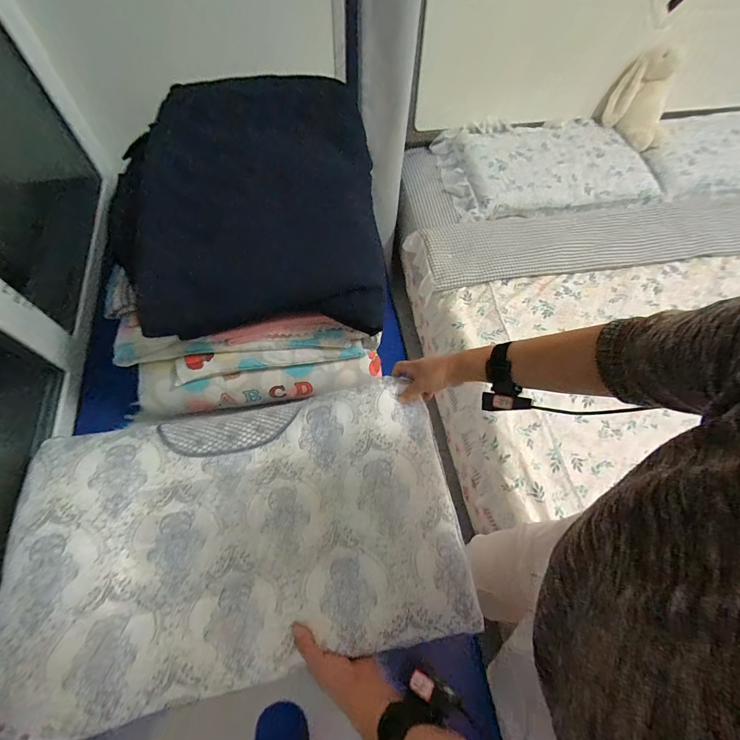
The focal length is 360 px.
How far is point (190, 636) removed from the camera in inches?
17.43

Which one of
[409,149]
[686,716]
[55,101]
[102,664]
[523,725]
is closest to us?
[686,716]

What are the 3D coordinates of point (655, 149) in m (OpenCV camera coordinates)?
(0.979, -0.753, 1.298)

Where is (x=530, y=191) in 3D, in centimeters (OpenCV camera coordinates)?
(52.1, -57.7, 121.0)

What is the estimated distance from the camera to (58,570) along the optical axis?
0.448 m

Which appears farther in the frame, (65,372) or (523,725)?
(65,372)

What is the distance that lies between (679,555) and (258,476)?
1.658 ft

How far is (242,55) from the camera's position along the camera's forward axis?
0.959 meters

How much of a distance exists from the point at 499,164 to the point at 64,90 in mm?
1238

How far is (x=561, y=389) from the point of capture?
1.595ft

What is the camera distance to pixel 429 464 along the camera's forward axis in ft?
1.771

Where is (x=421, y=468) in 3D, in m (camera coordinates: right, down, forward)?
(0.076, 0.151, 0.532)

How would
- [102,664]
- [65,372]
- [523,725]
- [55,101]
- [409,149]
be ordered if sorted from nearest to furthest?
[102,664]
[523,725]
[65,372]
[55,101]
[409,149]

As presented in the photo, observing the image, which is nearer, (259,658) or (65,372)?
(259,658)

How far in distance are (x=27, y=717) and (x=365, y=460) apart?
0.492 metres

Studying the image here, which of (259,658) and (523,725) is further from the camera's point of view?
(523,725)

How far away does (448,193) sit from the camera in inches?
50.77

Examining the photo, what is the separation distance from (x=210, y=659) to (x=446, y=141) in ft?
5.173

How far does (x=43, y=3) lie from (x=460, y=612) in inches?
56.88

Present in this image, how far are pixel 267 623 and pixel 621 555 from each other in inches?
16.71

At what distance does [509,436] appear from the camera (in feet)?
2.855

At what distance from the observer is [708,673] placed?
0.564ft

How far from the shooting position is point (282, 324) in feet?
2.105
